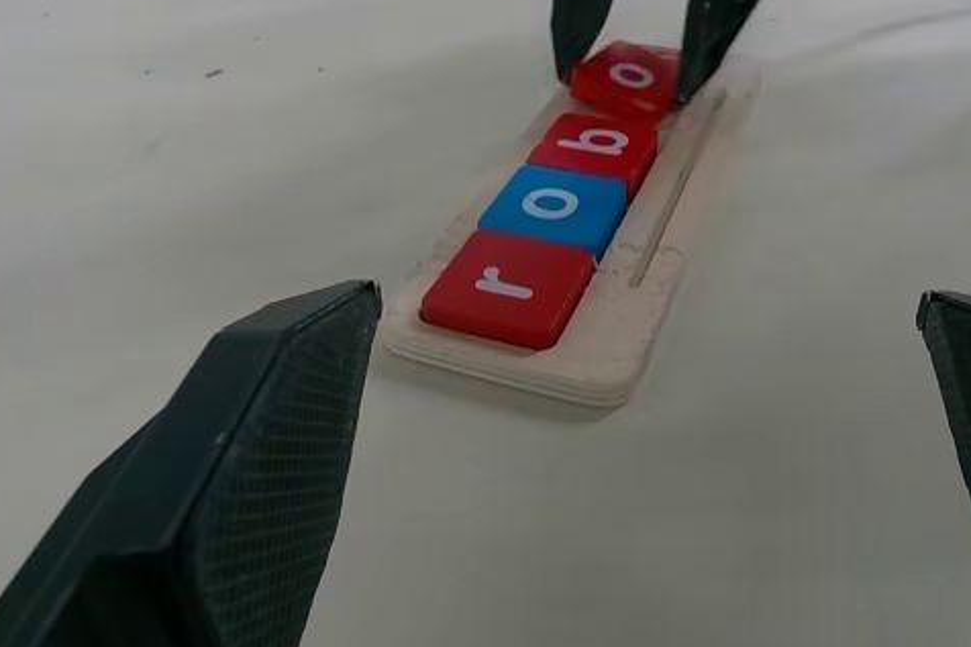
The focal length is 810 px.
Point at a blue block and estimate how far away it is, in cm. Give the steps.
Position in the image: (547, 205)
Opposite edges: (499, 192), (618, 221)
Apparent span = √((618 - 499)² + (221 - 192)²) = 122 px
Actual span ≈ 3.4 cm
Distance = focal length · actual span / apparent span = 810 · 3.4 / 122 = 22.6 cm
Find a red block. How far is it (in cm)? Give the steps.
Position in the image: (510, 290)
Opposite edges: (442, 271), (575, 303)
Apparent span = √((575 - 442)² + (303 - 271)²) = 137 px
Actual span ≈ 3.4 cm
Distance = focal length · actual span / apparent span = 810 · 3.4 / 137 = 20.1 cm
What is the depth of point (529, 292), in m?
0.19
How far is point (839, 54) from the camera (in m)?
0.32
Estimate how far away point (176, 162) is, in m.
0.26
